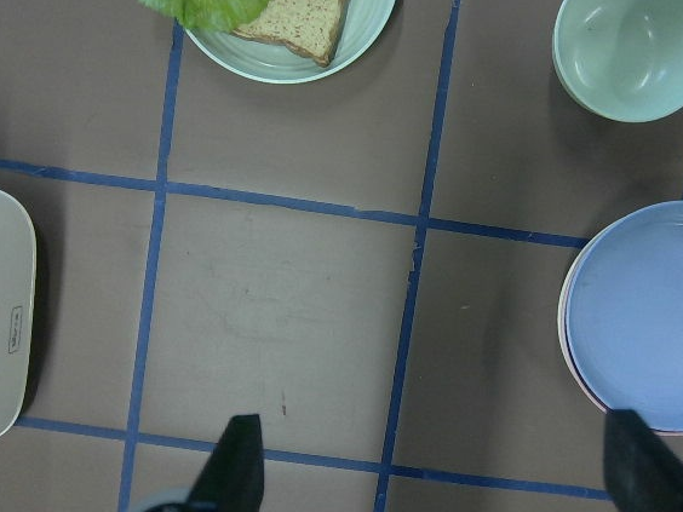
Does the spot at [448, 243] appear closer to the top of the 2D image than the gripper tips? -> yes
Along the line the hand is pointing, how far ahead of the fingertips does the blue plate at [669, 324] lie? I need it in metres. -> ~0.36 metres
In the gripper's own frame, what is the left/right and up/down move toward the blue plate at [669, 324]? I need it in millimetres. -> 254 millimetres to the right; 77 millimetres down
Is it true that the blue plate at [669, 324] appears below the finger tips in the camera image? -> no
